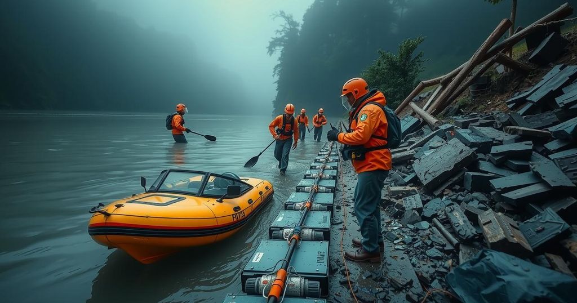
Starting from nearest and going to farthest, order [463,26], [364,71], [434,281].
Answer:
1. [434,281]
2. [364,71]
3. [463,26]

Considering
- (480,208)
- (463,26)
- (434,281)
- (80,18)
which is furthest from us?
(80,18)

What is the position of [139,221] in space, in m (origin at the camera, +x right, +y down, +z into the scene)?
(-2.02, 0.95, 3.21)

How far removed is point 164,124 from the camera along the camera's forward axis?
31734mm

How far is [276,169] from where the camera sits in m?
9.82

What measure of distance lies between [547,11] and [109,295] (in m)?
60.8

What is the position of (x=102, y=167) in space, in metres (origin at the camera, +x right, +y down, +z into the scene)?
(-7.06, 0.61, 8.98)

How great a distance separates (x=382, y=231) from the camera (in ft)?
14.3

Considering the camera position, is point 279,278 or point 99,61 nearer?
point 279,278

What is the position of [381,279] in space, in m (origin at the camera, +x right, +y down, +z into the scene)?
(1.24, 1.69, 3.14)

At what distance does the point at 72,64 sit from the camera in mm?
62031

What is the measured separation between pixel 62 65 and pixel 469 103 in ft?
273

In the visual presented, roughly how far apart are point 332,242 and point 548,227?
2835 millimetres

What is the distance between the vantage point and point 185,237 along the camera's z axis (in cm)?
353

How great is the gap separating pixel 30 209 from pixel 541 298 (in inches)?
334

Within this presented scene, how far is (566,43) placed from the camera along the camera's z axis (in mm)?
7887

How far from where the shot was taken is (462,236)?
3.42 meters

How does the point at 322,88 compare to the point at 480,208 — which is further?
the point at 322,88

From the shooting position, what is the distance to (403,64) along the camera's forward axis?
17.9 metres

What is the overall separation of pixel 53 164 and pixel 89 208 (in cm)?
569

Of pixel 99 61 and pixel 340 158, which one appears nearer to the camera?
pixel 340 158

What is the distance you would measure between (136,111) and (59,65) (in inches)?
757

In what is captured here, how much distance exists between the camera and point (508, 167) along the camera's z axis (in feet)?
15.4
